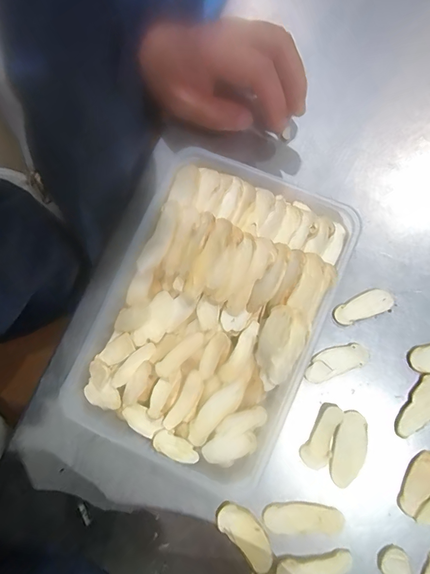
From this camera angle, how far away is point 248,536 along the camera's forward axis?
270 mm

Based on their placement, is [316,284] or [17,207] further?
[316,284]

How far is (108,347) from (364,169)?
257 mm

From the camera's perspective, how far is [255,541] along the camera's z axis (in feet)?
0.883

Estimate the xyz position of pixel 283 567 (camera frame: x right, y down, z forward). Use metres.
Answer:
(0.050, 0.205, 0.265)

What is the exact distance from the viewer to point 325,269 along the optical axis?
266 mm

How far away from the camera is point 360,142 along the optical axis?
1.029 feet

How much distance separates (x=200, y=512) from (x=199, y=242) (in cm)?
20.5

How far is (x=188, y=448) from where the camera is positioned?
0.269 meters

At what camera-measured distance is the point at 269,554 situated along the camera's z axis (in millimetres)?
267

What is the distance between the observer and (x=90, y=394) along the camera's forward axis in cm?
28.6

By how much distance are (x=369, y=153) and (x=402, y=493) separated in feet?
0.881

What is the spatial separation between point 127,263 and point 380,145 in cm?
23.6

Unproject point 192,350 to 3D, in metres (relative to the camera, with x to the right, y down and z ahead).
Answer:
(-0.017, 0.049, 0.282)

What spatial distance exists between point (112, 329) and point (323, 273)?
16.9 cm

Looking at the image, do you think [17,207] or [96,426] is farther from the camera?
[96,426]

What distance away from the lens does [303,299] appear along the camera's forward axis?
267 millimetres

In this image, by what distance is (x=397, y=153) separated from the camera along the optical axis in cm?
30.7

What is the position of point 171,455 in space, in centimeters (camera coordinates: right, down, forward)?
(-3.2, 12.3, 26.5)

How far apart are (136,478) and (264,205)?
0.230 meters
